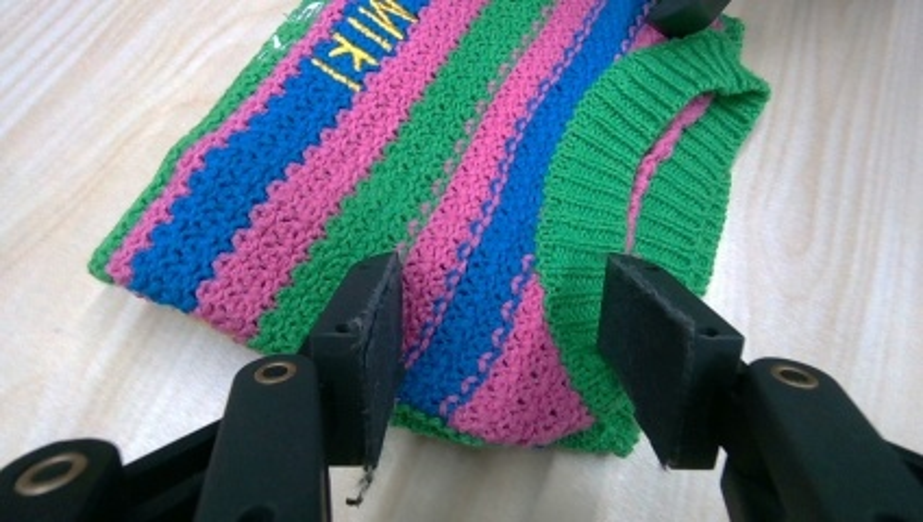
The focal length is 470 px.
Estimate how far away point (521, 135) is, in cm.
11.4
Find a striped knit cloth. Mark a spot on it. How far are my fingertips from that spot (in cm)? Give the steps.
Where the fingertips would meet: pixel (504, 288), depth ≈ 11.2 cm
Striped knit cloth: pixel (497, 138), depth ≈ 11.2 cm
Ahead = object depth − fingertip depth = 11.2 − 11.2 = 0.0 cm
Right of the fingertips ≈ -0.2 cm
Down from the fingertips ≈ -3.6 cm
Total distance = √(ahead² + right² + down²) = √(0.0² + (-0.2)² + (-3.6)²) = 3.6 cm
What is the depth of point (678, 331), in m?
0.07
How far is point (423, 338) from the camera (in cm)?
9.5
